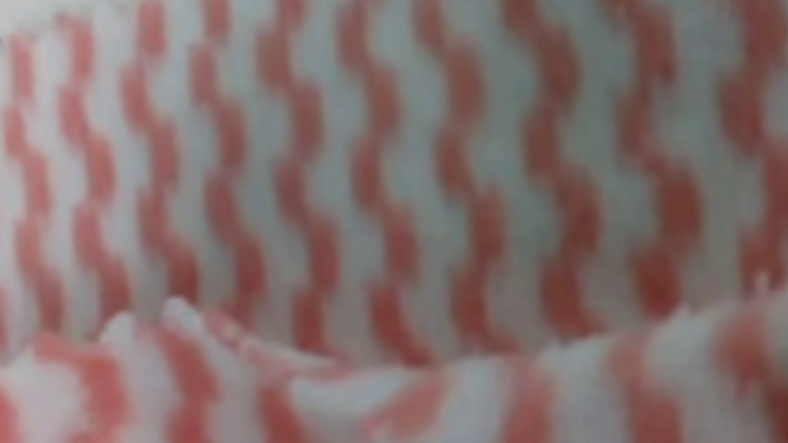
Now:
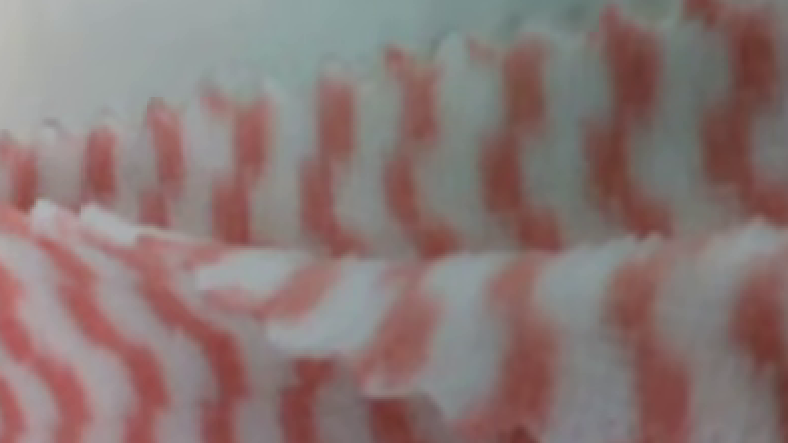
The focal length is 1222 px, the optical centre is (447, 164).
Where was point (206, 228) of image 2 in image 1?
[251, 65]
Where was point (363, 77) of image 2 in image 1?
out of view
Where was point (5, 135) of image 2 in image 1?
[63, 2]
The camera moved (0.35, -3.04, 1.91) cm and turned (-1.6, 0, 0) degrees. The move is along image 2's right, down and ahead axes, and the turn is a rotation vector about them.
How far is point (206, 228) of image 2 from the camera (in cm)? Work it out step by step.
Match in image 1: (251, 65)
Lens distortion: small
With the camera's turn undone = (251, 65) rotated by (1.6, 0, 0) degrees = (250, 31)
Disparity in y = 31 − 228 = -197 px
Pixels from centre = 31 − 164 = -133 px
Depth = (focal length × move down − pixels from centre × move ahead) ÷ disparity = (1222 × (-3.04) − (-133) × 1.91) ÷ (-197) = (-3714.88 − (-254.03)) ÷ (-197) = -3460.85 ÷ (-197) = 17.6 cm
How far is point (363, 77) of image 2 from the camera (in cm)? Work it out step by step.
Match in image 1: out of view, so can't triangulate
Depth by eye ≈ 17.0 cm
